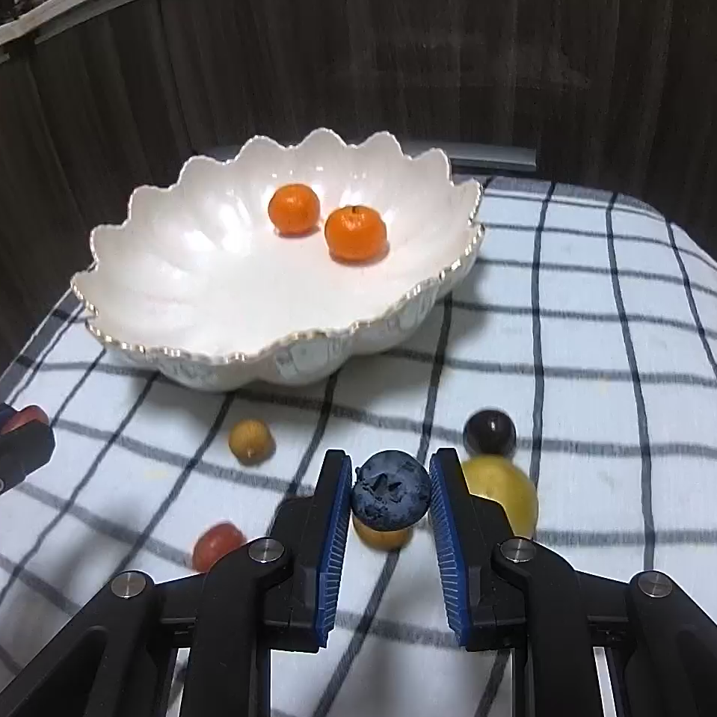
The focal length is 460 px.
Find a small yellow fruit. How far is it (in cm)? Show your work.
Location: (253, 443)
Opposite edges: (240, 420), (260, 461)
Size in pixels = √((260 - 240)² + (461 - 420)²) = 46 px
Physical size ≈ 2.4 cm
Distance from the camera = focal length · physical size / size in pixels = 460 · 2.4 / 46 = 24.0 cm
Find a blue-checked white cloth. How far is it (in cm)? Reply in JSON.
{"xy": [626, 359], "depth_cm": 26.5}
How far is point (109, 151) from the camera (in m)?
0.75
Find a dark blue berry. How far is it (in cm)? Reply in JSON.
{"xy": [389, 494], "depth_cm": 10.6}
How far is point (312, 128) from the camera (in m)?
0.67
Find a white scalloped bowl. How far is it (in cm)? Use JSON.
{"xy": [194, 288], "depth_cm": 33.7}
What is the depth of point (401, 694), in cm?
14.4
